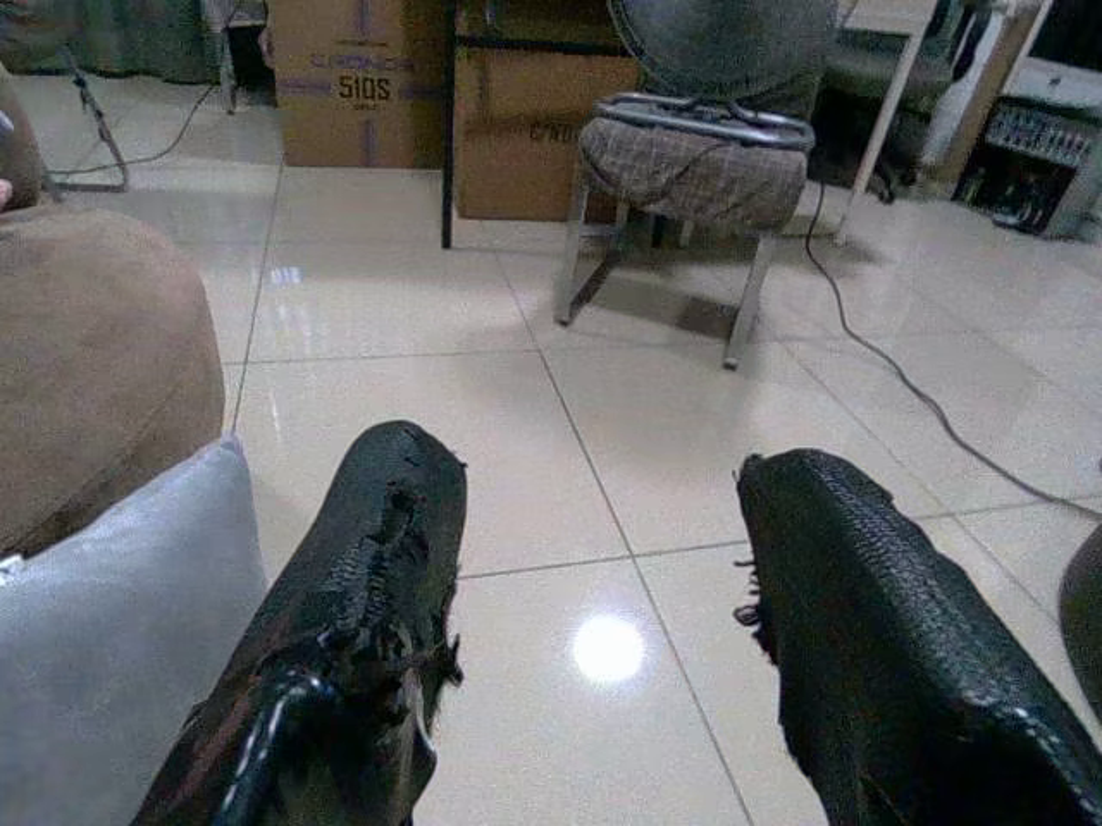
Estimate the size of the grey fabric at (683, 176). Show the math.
Physical size ≈ 37.3 cm
Opposite edges: (582, 159), (798, 196)
Size in pixels = √((798 - 582)² + (196 - 159)²) = 219 px
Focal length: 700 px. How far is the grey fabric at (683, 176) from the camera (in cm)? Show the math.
Depth = focal length · physical size / size in pixels = 700 · 37.3 / 219 = 119.2 cm
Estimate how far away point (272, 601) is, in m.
0.064
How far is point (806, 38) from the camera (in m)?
1.204
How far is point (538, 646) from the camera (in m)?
0.843
